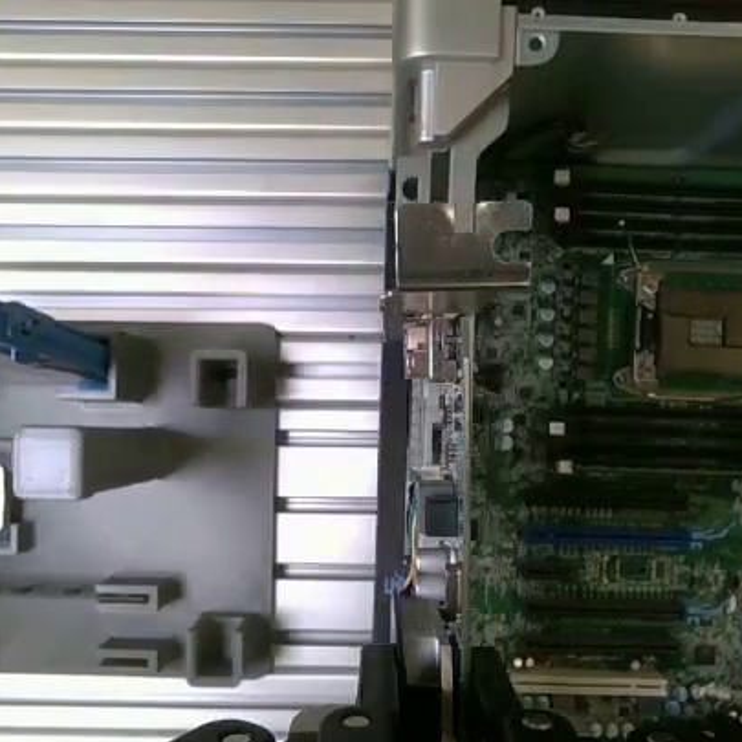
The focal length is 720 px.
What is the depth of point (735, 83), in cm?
29.9
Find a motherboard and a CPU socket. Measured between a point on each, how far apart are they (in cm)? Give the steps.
Motherboard: at (693, 429), depth ≈ 39.7 cm
CPU socket: at (717, 323), depth ≈ 39.7 cm
Offset across the image ≈ 6.0 cm
Depth offset = 39.7 - 39.7 = 0.0 cm
Distance = √(offset across the image² + depth offset²) = √(6.0² + 0.0²) = 6.0 cm
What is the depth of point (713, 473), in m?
0.40
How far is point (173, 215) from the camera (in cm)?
42.5
